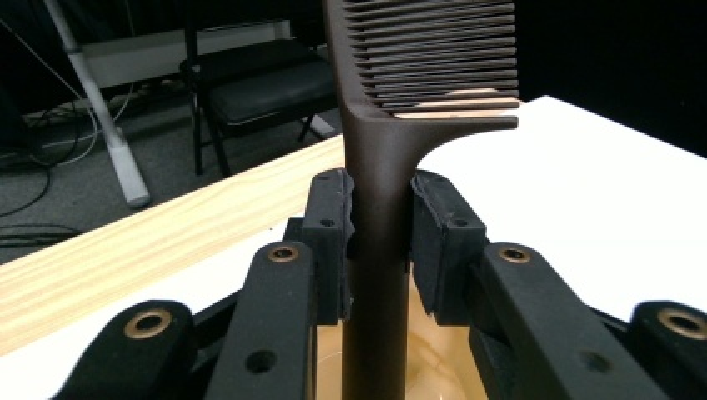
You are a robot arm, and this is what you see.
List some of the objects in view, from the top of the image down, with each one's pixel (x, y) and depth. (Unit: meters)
black folding chair: [255, 87], 0.941 m
beige plastic container: [441, 365], 0.173 m

